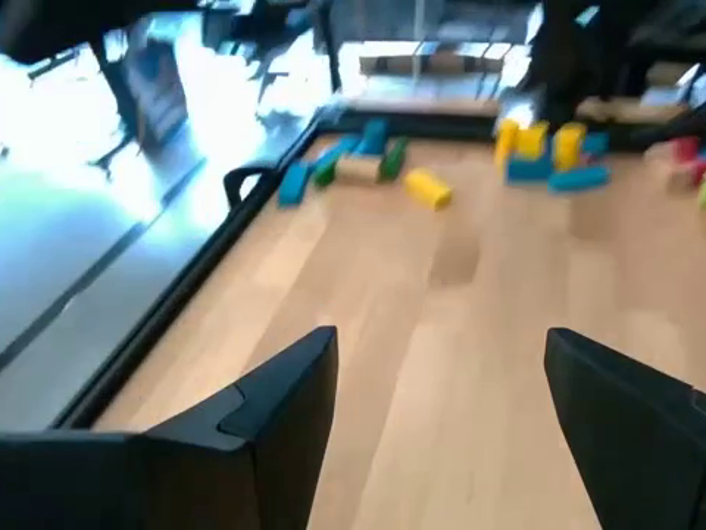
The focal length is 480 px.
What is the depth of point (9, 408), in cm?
144.3
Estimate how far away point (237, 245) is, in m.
0.56
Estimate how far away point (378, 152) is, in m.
0.67
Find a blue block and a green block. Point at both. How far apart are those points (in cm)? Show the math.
Blue block: at (580, 178), depth ≈ 58.6 cm
Green block: at (390, 168), depth ≈ 63.9 cm
Gap across the image ≈ 23.5 cm
Depth gap = 63.9 - 58.6 = 5.3 cm
Distance = sqrt(gap across the image^2 + depth gap^2) = sqrt(23.5^2 + 5.3^2) = 24.1 cm
